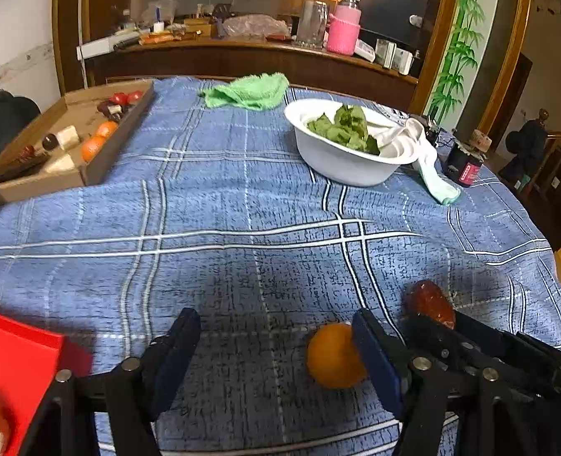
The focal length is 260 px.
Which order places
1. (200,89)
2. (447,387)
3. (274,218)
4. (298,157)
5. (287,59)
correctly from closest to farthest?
(447,387)
(274,218)
(298,157)
(200,89)
(287,59)

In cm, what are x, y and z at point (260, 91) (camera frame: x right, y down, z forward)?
(-3.2, -22.9, 38.5)

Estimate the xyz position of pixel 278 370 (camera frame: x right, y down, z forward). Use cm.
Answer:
(-0.1, 7.9, 12.7)

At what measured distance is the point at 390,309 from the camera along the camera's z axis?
6.46 inches

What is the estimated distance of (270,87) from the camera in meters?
0.397

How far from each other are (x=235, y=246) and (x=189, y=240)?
35 mm

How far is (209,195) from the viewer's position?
0.212m

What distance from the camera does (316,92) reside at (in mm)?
456

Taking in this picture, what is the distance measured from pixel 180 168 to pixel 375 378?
24.2 cm

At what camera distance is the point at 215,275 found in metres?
0.161

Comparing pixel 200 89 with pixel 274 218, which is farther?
pixel 200 89

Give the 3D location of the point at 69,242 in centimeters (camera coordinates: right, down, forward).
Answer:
(-17.9, 0.9, 16.2)

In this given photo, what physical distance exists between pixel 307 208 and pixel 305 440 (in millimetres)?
167

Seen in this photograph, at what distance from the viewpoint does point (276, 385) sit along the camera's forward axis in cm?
12.1

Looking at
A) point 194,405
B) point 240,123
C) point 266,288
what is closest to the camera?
point 194,405

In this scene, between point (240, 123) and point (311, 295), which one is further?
point (240, 123)

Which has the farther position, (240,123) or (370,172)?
(240,123)

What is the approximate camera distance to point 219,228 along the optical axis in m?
0.192

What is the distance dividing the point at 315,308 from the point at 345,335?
0.038 metres

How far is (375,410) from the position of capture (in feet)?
0.370

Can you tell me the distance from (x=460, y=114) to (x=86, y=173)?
1047 millimetres

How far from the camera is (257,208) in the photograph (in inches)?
8.09

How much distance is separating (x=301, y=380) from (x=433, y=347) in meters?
0.078
